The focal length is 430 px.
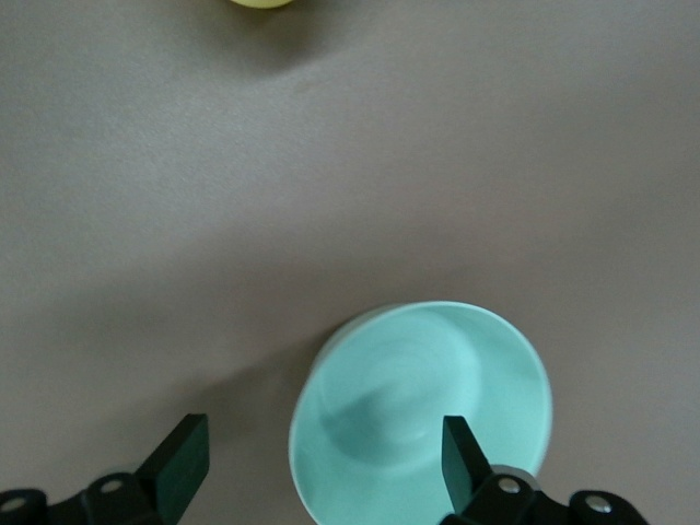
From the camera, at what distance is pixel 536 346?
23.4 centimetres

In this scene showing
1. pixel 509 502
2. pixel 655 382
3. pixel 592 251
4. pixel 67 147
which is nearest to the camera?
pixel 509 502

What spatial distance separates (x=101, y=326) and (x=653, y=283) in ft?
0.954

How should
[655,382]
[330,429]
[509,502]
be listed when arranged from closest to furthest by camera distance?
[509,502] → [330,429] → [655,382]

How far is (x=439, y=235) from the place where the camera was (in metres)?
0.211

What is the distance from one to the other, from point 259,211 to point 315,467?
0.118 m

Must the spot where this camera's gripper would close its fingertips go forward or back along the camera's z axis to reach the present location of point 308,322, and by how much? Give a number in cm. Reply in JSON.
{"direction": "forward", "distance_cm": 4.0}

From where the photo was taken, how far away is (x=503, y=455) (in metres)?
0.206

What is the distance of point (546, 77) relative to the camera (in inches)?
8.27

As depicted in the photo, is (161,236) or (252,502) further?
(252,502)

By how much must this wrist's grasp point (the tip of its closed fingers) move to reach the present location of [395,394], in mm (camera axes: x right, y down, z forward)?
(31, 1, 46)

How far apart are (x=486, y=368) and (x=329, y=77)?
0.515 feet

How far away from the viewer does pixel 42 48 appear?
0.537 ft

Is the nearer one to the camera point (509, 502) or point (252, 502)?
point (509, 502)

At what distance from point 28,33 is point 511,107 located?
0.208 meters

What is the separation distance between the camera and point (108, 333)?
186 millimetres

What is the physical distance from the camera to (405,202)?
20.5 cm

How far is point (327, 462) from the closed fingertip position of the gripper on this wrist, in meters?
0.044

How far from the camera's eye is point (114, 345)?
18.7cm

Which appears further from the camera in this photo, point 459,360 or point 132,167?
point 459,360

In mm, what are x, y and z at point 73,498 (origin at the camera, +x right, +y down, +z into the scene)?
(-72, 60, 109)

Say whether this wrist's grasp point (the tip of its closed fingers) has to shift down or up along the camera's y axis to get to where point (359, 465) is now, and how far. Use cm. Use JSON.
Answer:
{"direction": "down", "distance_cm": 3.5}

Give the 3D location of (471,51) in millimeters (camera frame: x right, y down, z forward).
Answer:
(56, -102, 200)

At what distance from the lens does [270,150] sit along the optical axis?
187mm

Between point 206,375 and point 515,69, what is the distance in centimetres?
20.9

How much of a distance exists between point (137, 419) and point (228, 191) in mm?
113

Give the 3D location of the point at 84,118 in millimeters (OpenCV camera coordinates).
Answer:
(-109, -60, 170)
